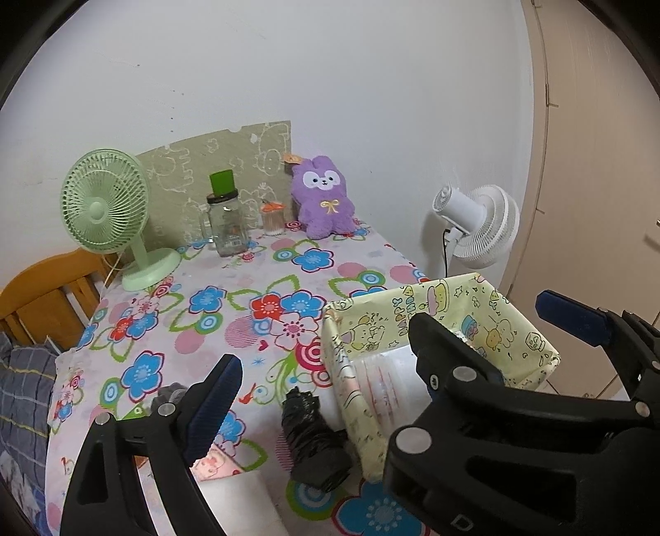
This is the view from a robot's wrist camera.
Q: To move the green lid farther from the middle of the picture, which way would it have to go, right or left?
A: left
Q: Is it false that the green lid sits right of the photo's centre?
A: yes
